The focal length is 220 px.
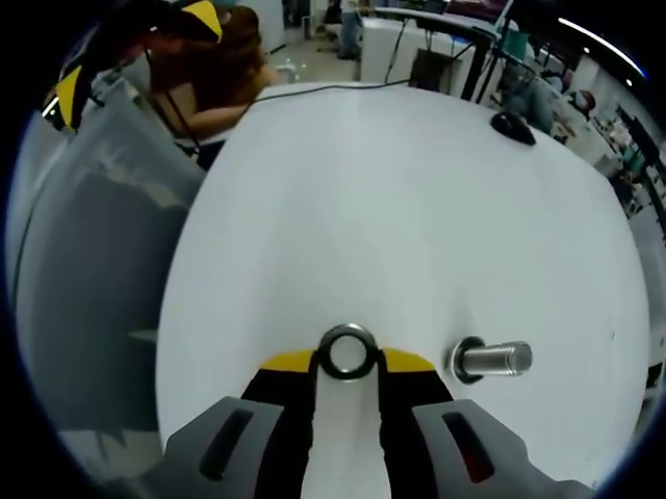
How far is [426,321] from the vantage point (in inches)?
5.65

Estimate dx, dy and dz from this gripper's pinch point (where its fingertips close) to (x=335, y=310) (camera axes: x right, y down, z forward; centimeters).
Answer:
(-0.7, -2.3, 2.2)

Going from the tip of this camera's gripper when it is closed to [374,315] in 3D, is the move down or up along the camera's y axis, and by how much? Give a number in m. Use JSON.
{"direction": "up", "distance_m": 0.020}

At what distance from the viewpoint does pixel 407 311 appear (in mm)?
147

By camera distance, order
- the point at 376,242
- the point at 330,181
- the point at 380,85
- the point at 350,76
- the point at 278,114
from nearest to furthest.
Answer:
the point at 376,242 < the point at 330,181 < the point at 278,114 < the point at 380,85 < the point at 350,76

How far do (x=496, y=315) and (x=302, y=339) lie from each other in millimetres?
153

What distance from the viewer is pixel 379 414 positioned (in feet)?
0.382

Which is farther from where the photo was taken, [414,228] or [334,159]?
[334,159]

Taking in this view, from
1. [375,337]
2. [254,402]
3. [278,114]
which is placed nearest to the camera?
[254,402]

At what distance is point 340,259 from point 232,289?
0.086m

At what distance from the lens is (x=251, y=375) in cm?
12.7

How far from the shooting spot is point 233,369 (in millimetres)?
128

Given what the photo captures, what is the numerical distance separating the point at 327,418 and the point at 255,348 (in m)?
0.068

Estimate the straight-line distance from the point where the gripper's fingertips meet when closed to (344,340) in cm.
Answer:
1.4

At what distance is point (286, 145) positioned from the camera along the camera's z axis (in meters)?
0.224

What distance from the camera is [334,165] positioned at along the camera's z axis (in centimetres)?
20.6

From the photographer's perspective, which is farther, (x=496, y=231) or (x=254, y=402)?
(x=496, y=231)

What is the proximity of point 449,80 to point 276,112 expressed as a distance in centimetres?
209.4

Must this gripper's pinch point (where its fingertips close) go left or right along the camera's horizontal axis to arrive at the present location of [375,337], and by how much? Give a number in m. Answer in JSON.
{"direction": "right", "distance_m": 0.019}

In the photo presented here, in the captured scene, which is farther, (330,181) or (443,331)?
(330,181)

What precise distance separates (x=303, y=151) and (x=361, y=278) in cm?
15.1

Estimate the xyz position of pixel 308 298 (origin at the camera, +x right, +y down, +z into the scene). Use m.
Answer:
(-0.022, 0.031, 0.151)

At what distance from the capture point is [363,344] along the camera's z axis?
0.412 feet

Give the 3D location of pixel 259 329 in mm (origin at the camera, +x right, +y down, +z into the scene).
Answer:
(-56, 52, 141)

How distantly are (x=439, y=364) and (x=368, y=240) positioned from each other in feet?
0.353

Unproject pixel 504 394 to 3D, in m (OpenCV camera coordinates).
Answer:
(0.132, 0.113, 0.113)

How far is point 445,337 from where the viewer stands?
0.453ft
